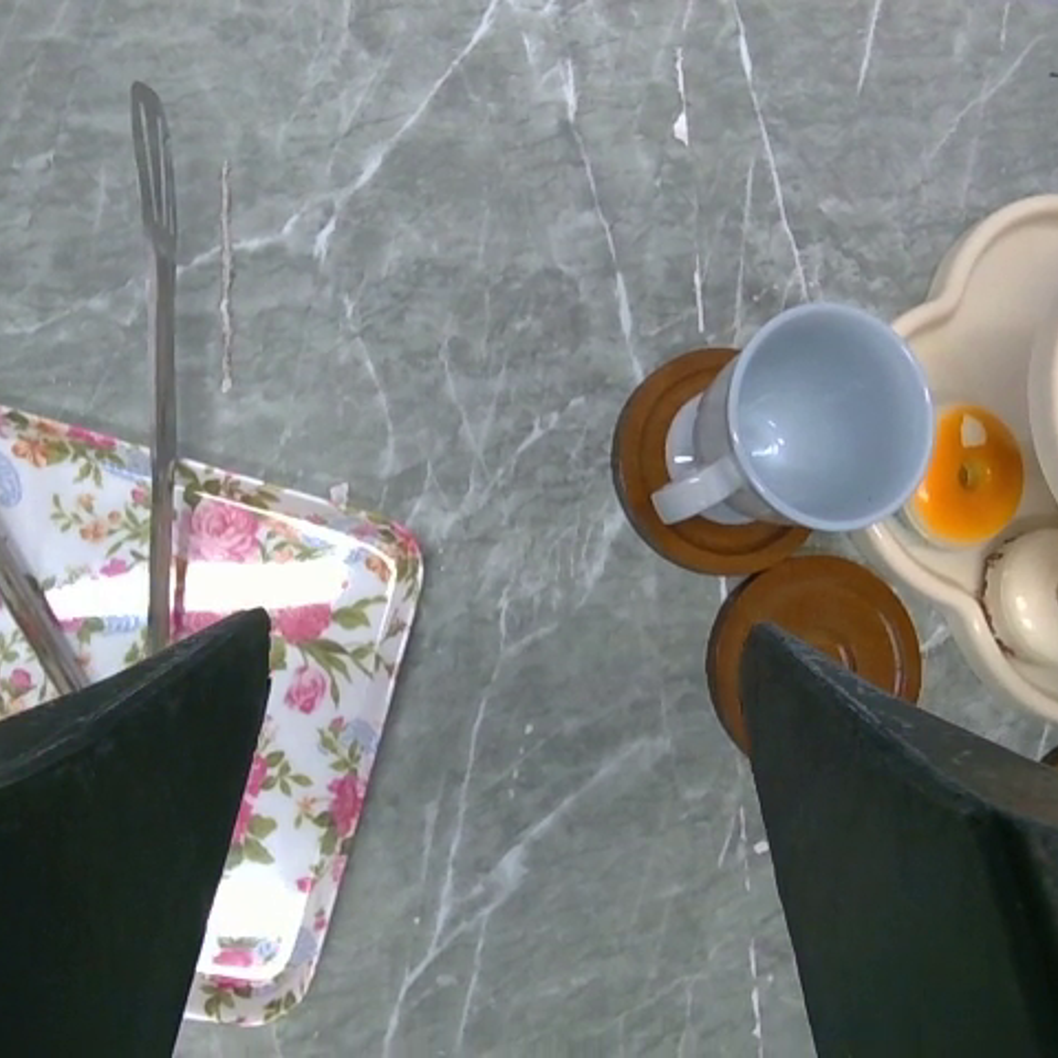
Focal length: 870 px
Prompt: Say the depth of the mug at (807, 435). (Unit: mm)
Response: 384 millimetres

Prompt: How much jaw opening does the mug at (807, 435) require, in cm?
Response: 8.2 centimetres

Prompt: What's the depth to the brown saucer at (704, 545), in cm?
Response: 40.8 centimetres

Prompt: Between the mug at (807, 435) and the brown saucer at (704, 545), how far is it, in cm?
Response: 6.9 centimetres

